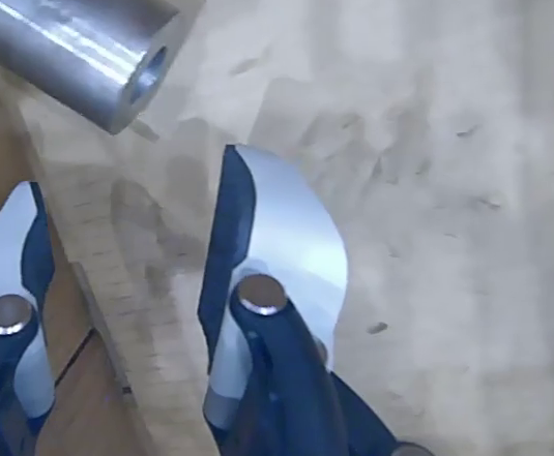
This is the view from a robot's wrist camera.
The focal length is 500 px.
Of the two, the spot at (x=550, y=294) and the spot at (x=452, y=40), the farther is the spot at (x=550, y=294).
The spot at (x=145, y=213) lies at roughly 17.4 centimetres from the camera.
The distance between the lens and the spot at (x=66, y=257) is 18.5 centimetres.
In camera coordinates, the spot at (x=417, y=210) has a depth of 16.6 centimetres.
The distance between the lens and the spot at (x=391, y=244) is 17.1 centimetres.
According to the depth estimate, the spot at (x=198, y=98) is 15.7 centimetres from the camera.
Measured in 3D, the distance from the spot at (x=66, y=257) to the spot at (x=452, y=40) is 15.0 centimetres.
